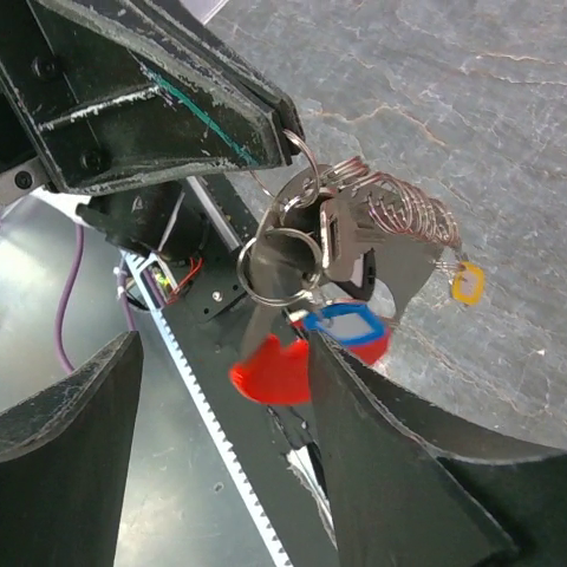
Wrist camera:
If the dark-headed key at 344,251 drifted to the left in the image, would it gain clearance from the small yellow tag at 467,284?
yes
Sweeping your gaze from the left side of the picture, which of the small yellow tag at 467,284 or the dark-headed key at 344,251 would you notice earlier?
the dark-headed key
